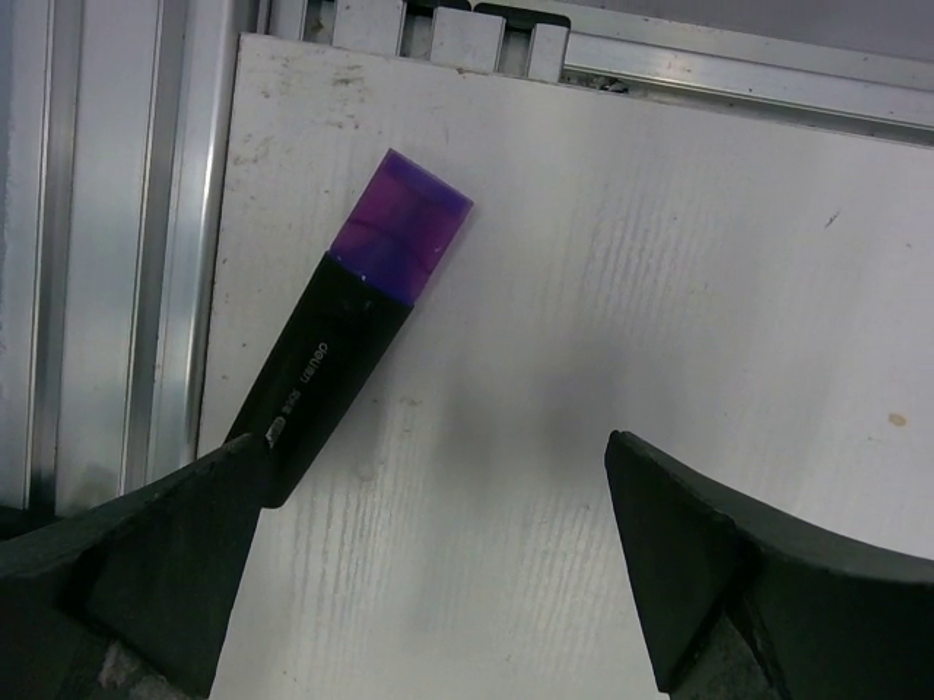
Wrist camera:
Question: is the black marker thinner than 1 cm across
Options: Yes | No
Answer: No

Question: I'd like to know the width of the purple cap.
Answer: 2.5 cm.

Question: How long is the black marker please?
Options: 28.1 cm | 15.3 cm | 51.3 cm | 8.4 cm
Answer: 8.4 cm

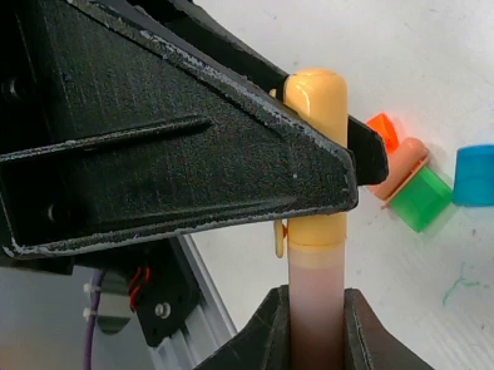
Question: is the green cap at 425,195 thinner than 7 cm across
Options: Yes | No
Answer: Yes

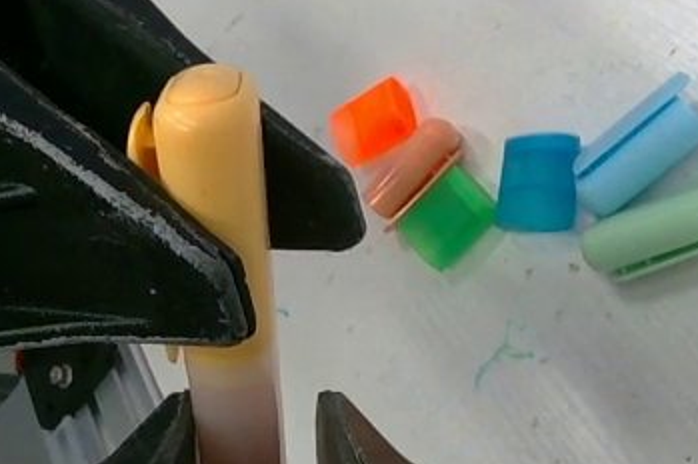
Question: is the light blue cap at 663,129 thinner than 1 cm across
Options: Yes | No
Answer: No

